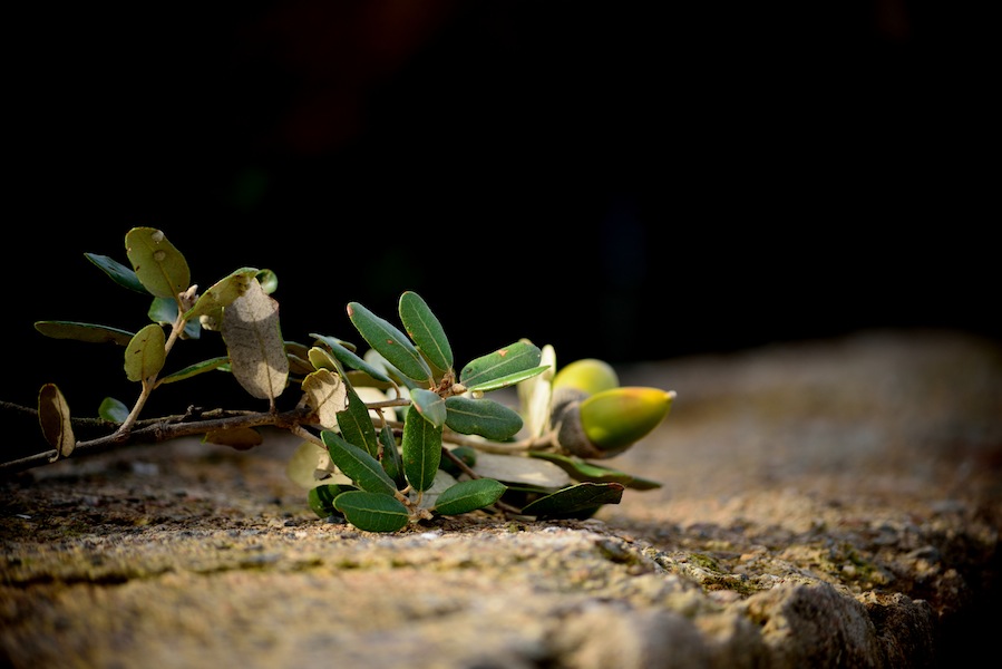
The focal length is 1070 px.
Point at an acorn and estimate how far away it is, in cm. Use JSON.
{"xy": [603, 410], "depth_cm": 22.3}
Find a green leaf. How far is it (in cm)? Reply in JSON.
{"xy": [595, 472], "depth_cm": 21.9}
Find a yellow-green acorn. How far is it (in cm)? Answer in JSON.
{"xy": [623, 416], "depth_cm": 22.1}
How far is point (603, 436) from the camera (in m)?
0.22
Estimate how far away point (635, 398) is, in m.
0.22
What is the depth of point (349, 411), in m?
0.20
